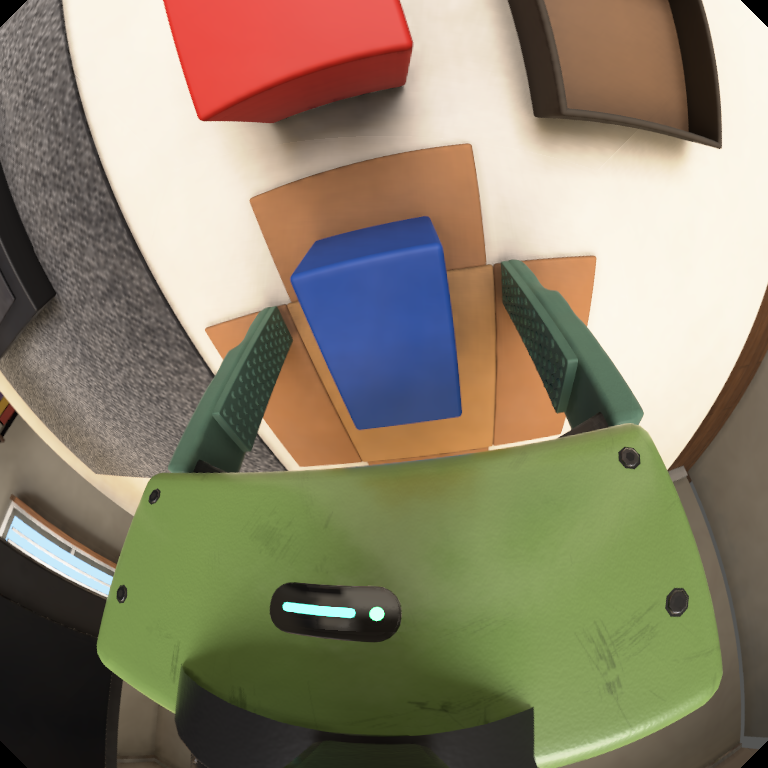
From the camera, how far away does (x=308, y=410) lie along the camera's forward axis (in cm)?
19.9

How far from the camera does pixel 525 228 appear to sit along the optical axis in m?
0.118

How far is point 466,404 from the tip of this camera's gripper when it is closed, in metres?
0.086

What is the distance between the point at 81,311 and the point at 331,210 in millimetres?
190

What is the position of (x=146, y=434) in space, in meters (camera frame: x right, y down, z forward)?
(-0.222, 0.047, 0.235)

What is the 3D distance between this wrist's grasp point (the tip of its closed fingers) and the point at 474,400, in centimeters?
8.6

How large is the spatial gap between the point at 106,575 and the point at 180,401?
277.2cm

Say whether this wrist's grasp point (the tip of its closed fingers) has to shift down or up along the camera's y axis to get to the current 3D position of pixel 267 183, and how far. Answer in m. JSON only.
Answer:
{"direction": "up", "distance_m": 0.046}

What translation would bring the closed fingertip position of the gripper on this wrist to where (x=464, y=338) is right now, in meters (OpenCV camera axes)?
(0.039, 0.015, 0.016)

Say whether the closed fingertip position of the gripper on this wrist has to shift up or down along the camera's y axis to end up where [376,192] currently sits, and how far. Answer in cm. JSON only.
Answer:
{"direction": "up", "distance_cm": 3.8}

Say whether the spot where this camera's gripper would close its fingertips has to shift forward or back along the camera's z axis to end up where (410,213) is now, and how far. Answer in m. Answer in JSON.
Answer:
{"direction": "back", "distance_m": 0.026}

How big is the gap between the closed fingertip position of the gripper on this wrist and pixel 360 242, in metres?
0.041

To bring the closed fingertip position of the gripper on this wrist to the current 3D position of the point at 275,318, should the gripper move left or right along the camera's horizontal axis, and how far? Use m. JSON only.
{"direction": "left", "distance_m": 0.053}

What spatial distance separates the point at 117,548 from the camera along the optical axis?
167.7cm

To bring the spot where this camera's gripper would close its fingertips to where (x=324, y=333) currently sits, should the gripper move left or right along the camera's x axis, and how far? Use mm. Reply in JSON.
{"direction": "left", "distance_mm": 23}

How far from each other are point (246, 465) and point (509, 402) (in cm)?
21.9

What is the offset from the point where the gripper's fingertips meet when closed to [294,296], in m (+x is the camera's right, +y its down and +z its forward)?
(-0.045, -0.004, 0.002)

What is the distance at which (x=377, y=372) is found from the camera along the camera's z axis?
122 millimetres

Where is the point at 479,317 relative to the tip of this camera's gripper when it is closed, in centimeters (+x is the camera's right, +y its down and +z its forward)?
(4.5, 0.5, 0.7)

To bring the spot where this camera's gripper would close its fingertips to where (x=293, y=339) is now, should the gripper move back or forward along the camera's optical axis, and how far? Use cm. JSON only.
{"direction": "forward", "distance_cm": 1.9}
